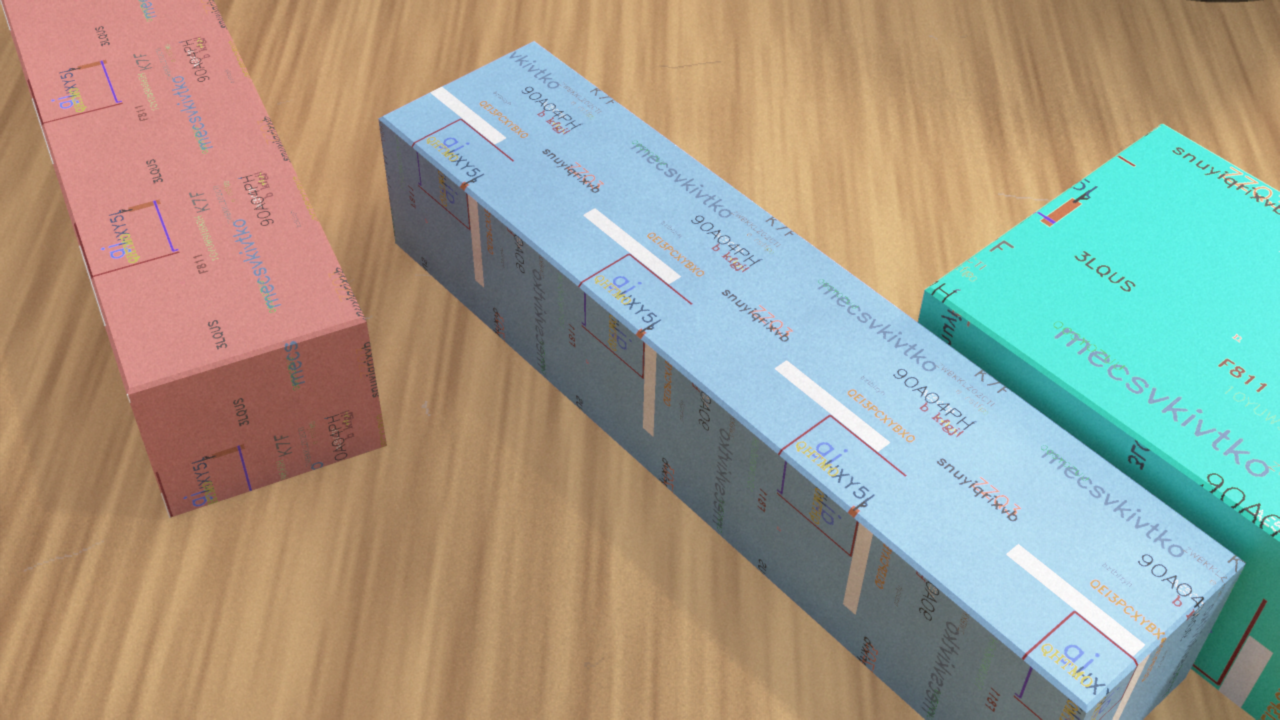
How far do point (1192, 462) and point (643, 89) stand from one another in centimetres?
19.7

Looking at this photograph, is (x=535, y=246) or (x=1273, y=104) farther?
(x=1273, y=104)

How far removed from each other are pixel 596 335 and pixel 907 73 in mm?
155

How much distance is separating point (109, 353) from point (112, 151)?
46 mm

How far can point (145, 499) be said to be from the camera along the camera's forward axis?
0.326 meters

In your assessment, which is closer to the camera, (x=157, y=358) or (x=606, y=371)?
(x=157, y=358)

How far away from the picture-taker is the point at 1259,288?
0.307 meters

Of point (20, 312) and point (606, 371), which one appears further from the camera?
point (20, 312)

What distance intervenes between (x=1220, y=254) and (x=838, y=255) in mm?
95

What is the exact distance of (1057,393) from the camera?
0.291 metres

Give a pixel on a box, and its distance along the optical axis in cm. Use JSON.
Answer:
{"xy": [801, 408], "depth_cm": 29.3}

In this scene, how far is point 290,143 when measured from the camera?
404 millimetres

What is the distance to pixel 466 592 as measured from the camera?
0.312 metres

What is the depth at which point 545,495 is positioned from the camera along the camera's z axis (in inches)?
12.93

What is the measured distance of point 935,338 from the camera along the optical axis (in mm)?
306

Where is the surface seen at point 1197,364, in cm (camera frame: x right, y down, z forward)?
(10.5, 0.1, 29.3)

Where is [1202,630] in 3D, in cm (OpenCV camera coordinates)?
(10.1, 4.9, 28.2)

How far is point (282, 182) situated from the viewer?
0.333 metres
